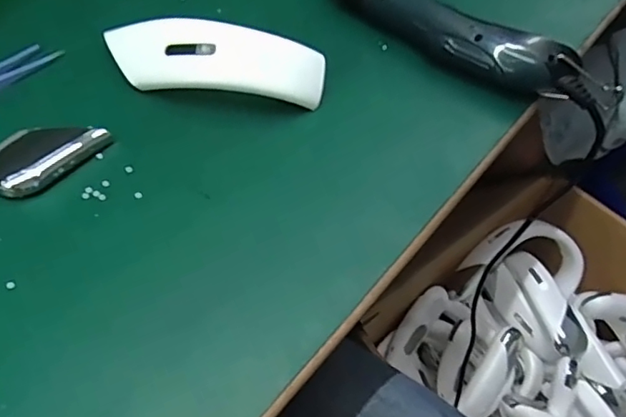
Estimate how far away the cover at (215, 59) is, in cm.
38.3
